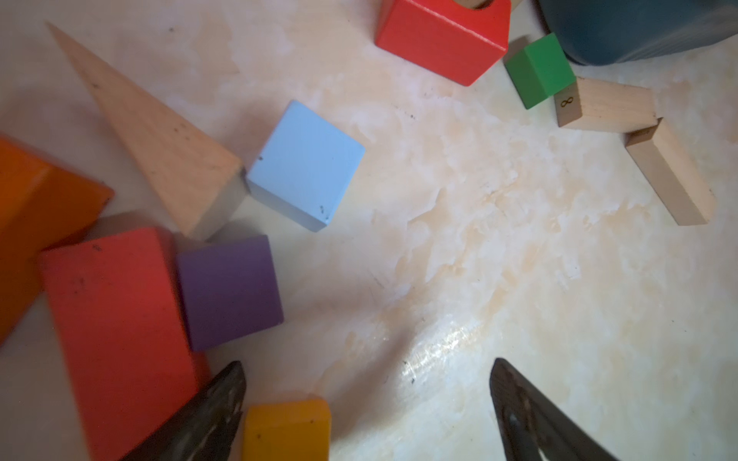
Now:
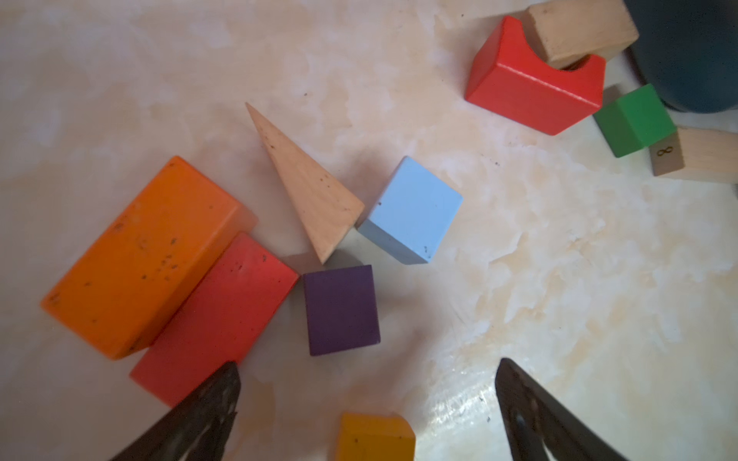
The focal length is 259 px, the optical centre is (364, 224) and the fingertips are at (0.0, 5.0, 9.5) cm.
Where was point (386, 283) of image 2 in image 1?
[292, 254]
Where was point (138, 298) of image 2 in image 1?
out of view
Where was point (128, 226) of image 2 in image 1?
out of view
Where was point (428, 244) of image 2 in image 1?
[324, 203]
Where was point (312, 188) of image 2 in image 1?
[163, 142]
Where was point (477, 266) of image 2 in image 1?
[396, 227]
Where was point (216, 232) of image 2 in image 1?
[18, 206]
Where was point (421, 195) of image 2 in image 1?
[313, 146]
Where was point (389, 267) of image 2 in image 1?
[296, 236]
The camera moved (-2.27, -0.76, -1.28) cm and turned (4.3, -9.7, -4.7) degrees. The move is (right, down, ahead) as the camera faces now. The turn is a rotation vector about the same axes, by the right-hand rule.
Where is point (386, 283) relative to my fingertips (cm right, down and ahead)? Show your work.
In image 1: (292, 254)
Lens distortion: small
Without the rotation = (292, 254) rotated by (-4.3, 9.7, 4.7) degrees = (334, 268)
Shift in x = 334 - 386 = -52 px
Pixels from centre = 334 - 364 = -30 px
Depth = (focal length * move right - pixels from centre * move ahead) / shift = (259 * (-2.27) - (-30) * (-1.28)) / (-52) = (-587.93 - 38.4) / (-52) = -626.33 / (-52) = 12.0 cm
Right of the camera ~ 1.0 cm
Down from the camera ~ 2.5 cm
From the fingertips = (right, down, depth) - fingertips = (1.0, 2.5, 12.0) - (0.0, 5.0, 9.5) = (1.0, -2.5, 2.5) cm
Between the fingers? no
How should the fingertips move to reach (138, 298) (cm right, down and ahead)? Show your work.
In image 1: out of view, so can't triangulate
Depth by eye ~ 8.3 cm
Right of the camera ~ -7.2 cm
Down from the camera ~ 2.2 cm
From the fingertips = (right, down, depth) - fingertips = (-7.2, 2.2, 8.3) - (0.0, 5.0, 9.5) = (-7.2, -2.8, -1.2) cm
Between the fingers? no
